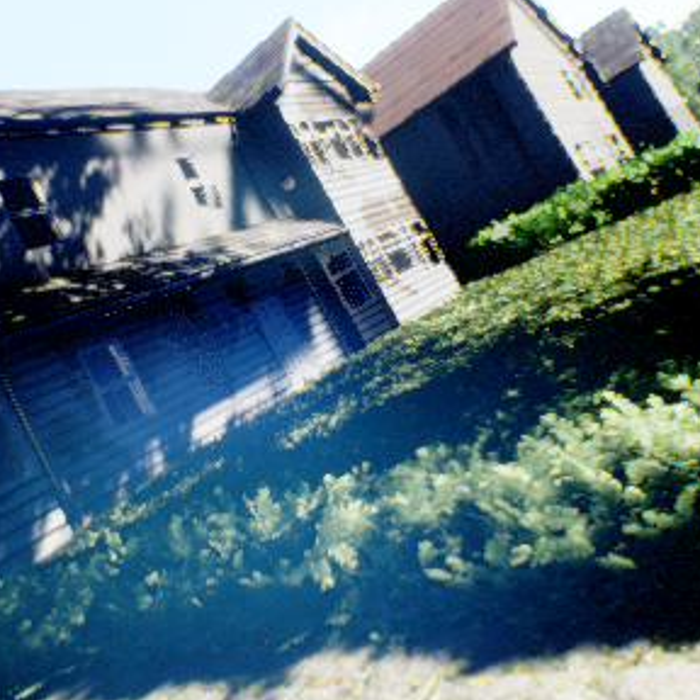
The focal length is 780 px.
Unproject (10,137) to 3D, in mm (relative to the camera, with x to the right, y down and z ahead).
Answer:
(-6258, -3924, 13380)

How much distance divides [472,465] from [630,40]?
2253 inches

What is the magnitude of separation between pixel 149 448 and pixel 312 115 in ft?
36.3

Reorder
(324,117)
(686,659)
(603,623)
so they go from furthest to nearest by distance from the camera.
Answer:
(324,117)
(603,623)
(686,659)

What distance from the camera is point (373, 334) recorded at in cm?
1988

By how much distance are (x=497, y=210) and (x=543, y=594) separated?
28.2 metres

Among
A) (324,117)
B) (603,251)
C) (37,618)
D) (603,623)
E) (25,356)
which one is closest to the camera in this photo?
(603,623)

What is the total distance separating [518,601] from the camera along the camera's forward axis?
12.5 feet

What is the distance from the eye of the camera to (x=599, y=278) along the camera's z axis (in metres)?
12.9

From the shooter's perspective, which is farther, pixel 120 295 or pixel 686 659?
pixel 120 295

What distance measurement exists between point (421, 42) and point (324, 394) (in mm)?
25564

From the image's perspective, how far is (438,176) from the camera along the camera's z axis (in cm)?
3148

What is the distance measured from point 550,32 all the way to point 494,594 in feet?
122

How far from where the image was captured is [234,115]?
62.3ft

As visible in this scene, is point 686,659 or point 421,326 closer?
point 686,659

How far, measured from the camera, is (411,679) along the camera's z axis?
364cm

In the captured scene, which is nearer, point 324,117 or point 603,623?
point 603,623

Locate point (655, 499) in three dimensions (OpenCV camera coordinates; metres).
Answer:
(1.31, 0.64, 3.70)

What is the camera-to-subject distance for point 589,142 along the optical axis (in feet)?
106

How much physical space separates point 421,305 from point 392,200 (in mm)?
3372

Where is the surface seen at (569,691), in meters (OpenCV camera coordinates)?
(0.79, 1.26, 3.13)

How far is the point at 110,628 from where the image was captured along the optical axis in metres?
5.47

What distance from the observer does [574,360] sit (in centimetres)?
728
